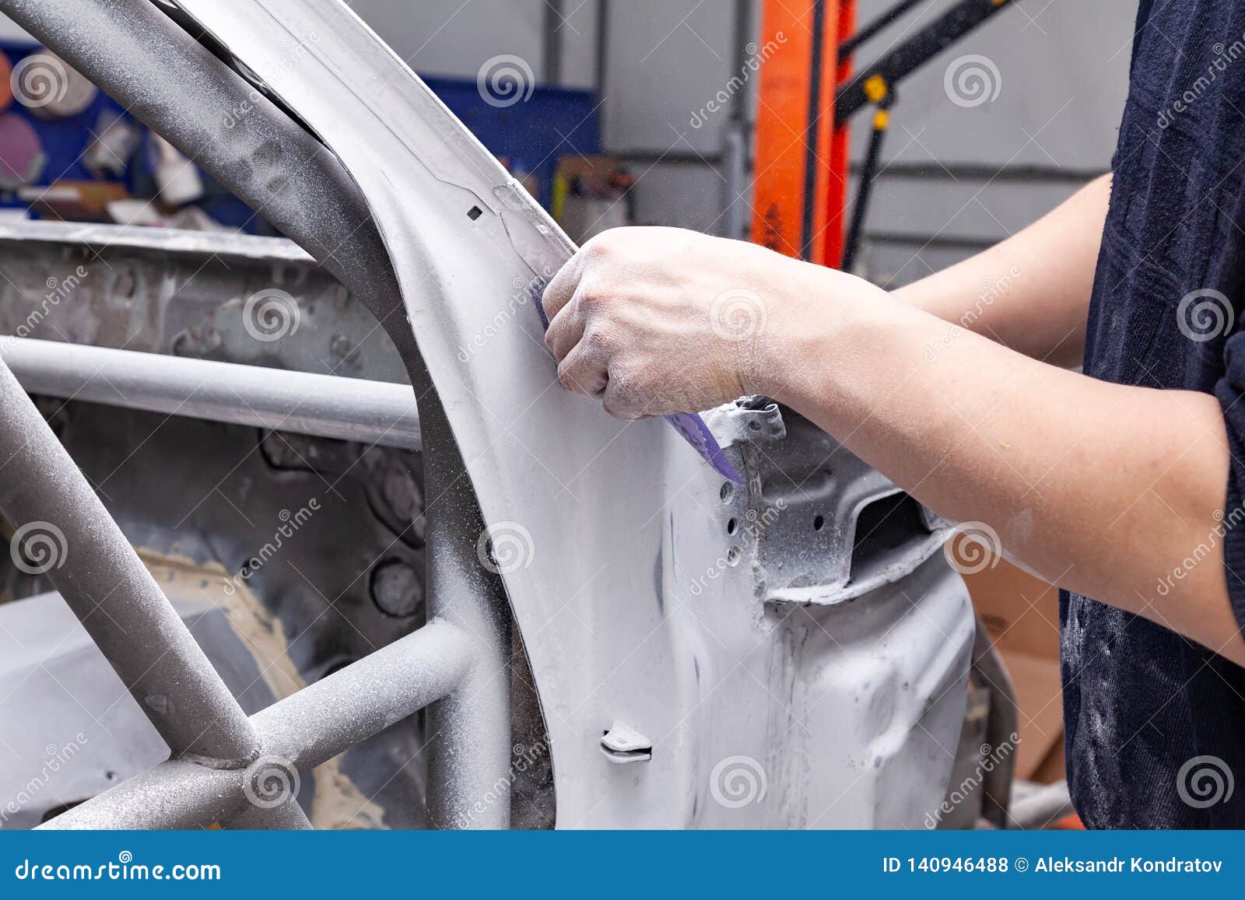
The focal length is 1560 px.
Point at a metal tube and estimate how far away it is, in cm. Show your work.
Pixel: (290, 736)
Opposite edges: (40, 825), (473, 642)
Size in pixels = √((473 − 40)² + (825 − 642)²) = 470 px
Physical size ≈ 24.9 cm
Depth = focal length × physical size ÷ size in pixels = 1560 × 24.9 ÷ 470 = 82.6 cm
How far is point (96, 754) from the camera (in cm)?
123.2
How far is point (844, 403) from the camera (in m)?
0.838
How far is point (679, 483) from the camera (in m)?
0.977
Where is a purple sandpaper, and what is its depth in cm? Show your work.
Pixel: (682, 426)
Opposite edges: (537, 299), (741, 476)
Size in pixels = √((741 − 537)² + (476 − 299)²) = 270 px
Physical size ≈ 16.9 cm
Depth = focal length × physical size ÷ size in pixels = 1560 × 16.9 ÷ 270 = 97.6 cm
